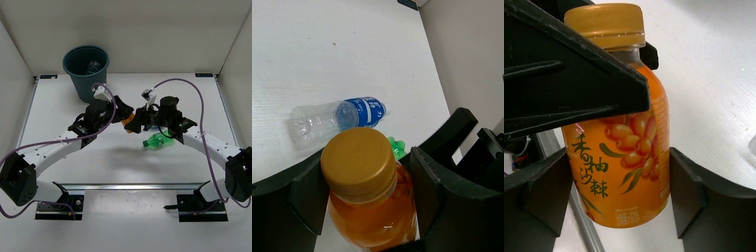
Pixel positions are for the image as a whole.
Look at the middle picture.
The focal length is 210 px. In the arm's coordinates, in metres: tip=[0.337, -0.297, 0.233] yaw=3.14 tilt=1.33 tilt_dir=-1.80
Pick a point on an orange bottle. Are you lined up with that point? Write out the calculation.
Orange bottle: pixel (365, 210)
Going straight down, the gripper lands at: (276, 177)
Gap right in the picture ≈ -0.010 m, ignoring height (the point only appears right of the landing spot because of the viewpoint)
Gap up in the picture ≈ -0.039 m
Picture right, in the arm's axes = (cos(yaw), sin(yaw)) = (cos(3.14), sin(3.14)) = (-1.000, 0.002)
Picture up, in the arm's axes = (-sin(yaw), cos(yaw)) = (-0.002, -1.000)
Move = gap right × picture right + gap up × picture up = -0.010 × (-1.000, 0.002) + (-0.039) × (-0.002, -1.000) = (0.010, 0.039) m
Target = tip + move = (0.337, -0.297) + (0.010, 0.039) = (0.347, -0.258) m
Distance to move = √(0.010² + 0.039²) = 0.040 m
Lined up (within 0.02 m)? 0.040 ≥ 0.02, so no
